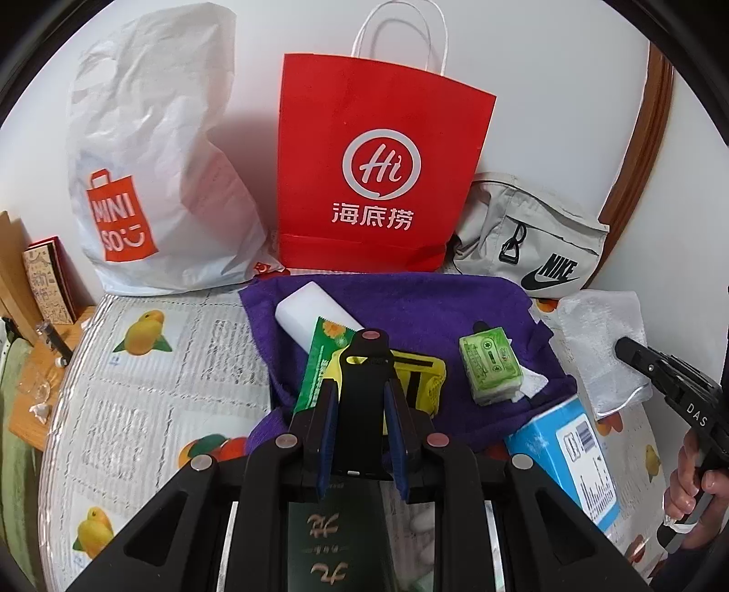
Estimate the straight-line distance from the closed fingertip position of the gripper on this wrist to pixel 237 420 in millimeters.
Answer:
155

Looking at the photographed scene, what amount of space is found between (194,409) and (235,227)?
0.647 feet

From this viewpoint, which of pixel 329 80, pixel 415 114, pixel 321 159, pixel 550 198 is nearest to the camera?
pixel 329 80

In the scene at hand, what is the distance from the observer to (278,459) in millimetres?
66

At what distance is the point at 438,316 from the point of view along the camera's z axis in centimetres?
34.7

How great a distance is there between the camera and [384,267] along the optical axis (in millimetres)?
376

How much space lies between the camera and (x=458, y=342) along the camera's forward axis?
322mm

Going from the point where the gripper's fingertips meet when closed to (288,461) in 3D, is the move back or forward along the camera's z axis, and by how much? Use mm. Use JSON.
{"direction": "back", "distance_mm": 61}

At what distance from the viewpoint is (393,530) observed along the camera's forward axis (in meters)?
0.180

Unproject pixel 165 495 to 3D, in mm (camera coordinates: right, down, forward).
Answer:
(-49, 45, 47)

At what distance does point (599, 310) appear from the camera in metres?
0.471

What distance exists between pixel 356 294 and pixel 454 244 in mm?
201

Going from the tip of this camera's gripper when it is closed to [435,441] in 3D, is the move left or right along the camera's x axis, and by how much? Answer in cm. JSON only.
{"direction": "right", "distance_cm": 2.2}

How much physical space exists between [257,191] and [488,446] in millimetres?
408

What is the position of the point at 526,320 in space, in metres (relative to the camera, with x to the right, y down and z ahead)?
(0.226, 0.006, 0.334)

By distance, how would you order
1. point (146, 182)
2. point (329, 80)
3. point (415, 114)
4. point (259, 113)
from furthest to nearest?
1. point (259, 113)
2. point (415, 114)
3. point (329, 80)
4. point (146, 182)

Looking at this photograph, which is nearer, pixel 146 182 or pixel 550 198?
pixel 146 182

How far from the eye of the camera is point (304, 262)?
367 mm

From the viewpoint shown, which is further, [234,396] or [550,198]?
[550,198]

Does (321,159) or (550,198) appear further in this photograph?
(550,198)

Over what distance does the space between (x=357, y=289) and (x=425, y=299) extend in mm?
93

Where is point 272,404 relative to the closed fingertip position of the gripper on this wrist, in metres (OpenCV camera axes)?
(-0.069, 0.036, 0.077)

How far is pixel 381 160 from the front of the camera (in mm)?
267

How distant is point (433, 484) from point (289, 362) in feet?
0.708

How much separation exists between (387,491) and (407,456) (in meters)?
0.175

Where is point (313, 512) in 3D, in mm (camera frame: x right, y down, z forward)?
(-28, 117, 136)

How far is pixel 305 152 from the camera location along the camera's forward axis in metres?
0.255
